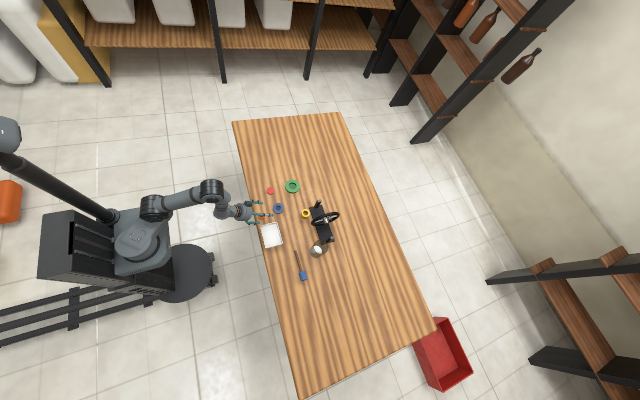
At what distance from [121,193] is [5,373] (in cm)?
135.9

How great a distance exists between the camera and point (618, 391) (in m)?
1.842

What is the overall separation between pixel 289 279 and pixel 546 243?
117.37 inches

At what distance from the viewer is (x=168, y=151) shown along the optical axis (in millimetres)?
2369

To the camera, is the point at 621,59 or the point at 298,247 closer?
the point at 298,247

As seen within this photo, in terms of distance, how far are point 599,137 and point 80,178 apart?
4728 mm

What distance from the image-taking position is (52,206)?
193.7cm

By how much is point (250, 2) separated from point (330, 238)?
3.331 meters

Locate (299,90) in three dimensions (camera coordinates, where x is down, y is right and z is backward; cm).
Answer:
(-150.8, -28.2, -315.8)

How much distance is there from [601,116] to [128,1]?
14.840 ft

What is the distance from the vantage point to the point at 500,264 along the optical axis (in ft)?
9.024

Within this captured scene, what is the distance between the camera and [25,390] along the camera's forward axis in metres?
1.489

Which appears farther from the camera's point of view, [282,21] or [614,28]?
[282,21]

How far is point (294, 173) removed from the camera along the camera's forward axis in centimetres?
170.5

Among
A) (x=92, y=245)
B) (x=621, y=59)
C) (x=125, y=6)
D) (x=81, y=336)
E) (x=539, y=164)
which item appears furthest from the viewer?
(x=539, y=164)

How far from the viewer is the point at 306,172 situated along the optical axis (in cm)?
173.3

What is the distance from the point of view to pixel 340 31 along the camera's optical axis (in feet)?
10.398

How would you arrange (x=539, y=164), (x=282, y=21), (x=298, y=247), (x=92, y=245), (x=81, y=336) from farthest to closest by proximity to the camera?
(x=282, y=21) → (x=539, y=164) → (x=81, y=336) → (x=298, y=247) → (x=92, y=245)

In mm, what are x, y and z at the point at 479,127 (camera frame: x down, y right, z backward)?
(-947, 2082, -2993)

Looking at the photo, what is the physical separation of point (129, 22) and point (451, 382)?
14.785 ft

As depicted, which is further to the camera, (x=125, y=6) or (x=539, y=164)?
(x=539, y=164)

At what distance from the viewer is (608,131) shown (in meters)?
2.032

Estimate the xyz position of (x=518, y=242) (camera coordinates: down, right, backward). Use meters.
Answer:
(0.527, 2.464, -2.845)
